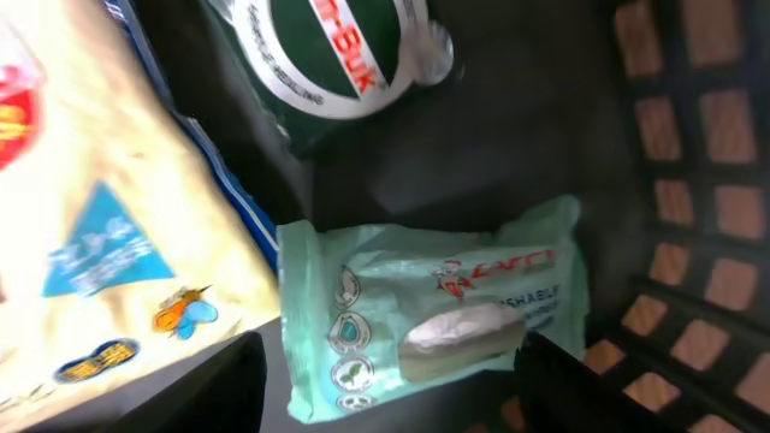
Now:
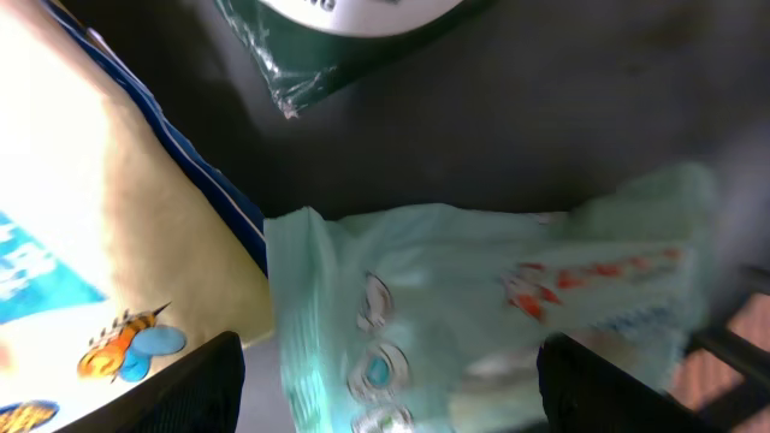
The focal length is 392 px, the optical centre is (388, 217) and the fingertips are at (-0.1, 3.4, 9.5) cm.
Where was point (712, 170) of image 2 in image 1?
[581, 200]
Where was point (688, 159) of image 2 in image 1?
[565, 193]
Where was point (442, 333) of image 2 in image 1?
[393, 307]
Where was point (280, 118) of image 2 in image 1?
[288, 166]
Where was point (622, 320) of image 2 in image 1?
[519, 300]
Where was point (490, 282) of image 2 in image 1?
[426, 273]
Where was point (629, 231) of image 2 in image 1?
[521, 240]
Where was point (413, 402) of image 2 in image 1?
[373, 355]
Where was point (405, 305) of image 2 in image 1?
[368, 288]
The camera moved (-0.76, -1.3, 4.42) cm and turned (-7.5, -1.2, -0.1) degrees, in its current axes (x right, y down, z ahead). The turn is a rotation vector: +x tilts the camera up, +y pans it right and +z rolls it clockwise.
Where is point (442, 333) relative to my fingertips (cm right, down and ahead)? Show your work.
Match in image 1: (393, 307)
Lens distortion: small
Without the rotation = (393, 307) rotated by (7.5, 1.2, 0.1) degrees = (401, 254)
Shift in y = 254 - 333 = -79 px
Pixels from centre = 254 - 217 = 37 px
Depth = (focal length * move down - pixels from centre * move ahead) / shift = (392 * (-1.3) - 37 * 4.42) / (-79) = (-509.6 - 163.54) / (-79) = -673.14 / (-79) = 8.5 cm
Right of the camera = (x - centre x) * depth / focal length = (442 - 388) * 8.5 / 392 = 1.2 cm
Down from the camera = (y - centre y) * depth / focal length = (333 - 217) * 8.5 / 392 = 2.5 cm
Offset = (right, down, depth) - fingertips = (1.2, 2.5, 8.5) - (-0.1, 3.4, 9.5) = (1.3, -0.9, -1.0) cm
Would closing now pinch that exact spot? maybe
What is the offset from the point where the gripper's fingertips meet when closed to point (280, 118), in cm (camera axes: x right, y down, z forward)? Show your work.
Match in image 1: (288, 166)
Lens distortion: small
Without the rotation = (288, 166) rotated by (7.5, 1.2, 0.1) degrees = (294, 113)
Shift in x = 294 - 280 = 14 px
Pixels from centre = 294 - 388 = -94 px
Depth = (focal length * move right - pixels from centre * move ahead) / shift = (392 * (-0.76) - (-94) * 4.42) / 14 = (-297.92 - (-415.48)) / 14 = 117.56 / 14 = 8.4 cm
Right of the camera = (x - centre x) * depth / focal length = (280 - 388) * 8.4 / 392 = -2.3 cm
Down from the camera = (y - centre y) * depth / focal length = (118 - 217) * 8.4 / 392 = -2.1 cm
Offset = (right, down, depth) - fingertips = (-2.3, -2.1, 8.4) - (-0.1, 3.4, 9.5) = (-2.2, -5.5, -1.1) cm
Would closing now pinch that exact spot? no
